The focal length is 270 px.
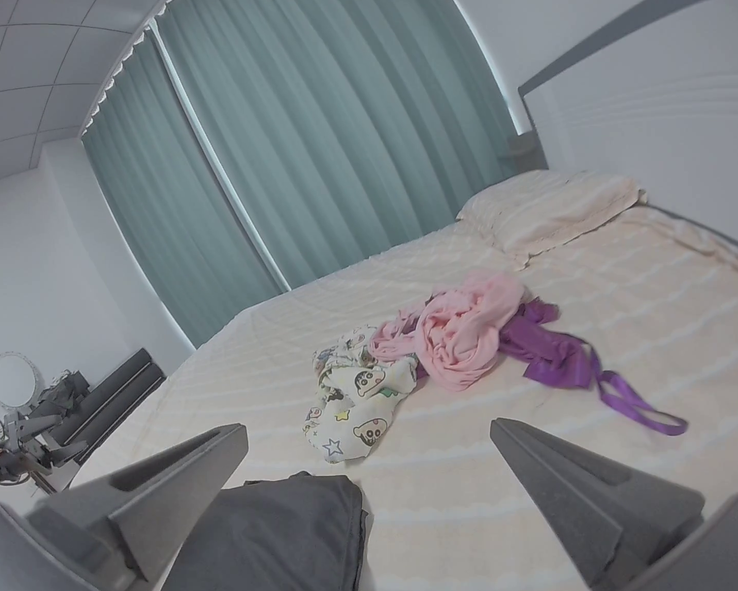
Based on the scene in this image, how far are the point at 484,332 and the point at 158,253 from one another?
2769mm

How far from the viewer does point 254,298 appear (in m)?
2.081

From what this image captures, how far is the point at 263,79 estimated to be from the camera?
1.291 metres

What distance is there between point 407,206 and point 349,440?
1.411 m

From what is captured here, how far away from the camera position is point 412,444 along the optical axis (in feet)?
1.105

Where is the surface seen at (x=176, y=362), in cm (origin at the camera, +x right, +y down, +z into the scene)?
(-200.3, 70.2, 234.9)

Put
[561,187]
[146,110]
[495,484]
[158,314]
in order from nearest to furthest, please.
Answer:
1. [495,484]
2. [561,187]
3. [146,110]
4. [158,314]

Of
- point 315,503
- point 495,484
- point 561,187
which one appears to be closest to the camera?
point 495,484

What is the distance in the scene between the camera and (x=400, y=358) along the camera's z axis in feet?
1.487

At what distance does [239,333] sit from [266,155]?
3.675 ft

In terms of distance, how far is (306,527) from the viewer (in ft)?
0.828

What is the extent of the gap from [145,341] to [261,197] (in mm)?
1918

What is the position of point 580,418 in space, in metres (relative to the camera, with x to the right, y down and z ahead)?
(0.246, 0.142, 0.245)

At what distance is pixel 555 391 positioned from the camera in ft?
0.965

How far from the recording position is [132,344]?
2019mm

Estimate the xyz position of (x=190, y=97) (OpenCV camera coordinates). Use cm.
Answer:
(-125.8, -140.4, 138.8)

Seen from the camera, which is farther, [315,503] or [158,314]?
[158,314]

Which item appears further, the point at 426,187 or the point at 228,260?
the point at 228,260

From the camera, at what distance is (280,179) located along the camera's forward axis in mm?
1588

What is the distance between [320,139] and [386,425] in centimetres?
156.3

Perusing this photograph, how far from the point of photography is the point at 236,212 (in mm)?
1738

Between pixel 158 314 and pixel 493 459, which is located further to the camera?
pixel 158 314

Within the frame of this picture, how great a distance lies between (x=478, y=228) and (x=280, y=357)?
0.813 meters
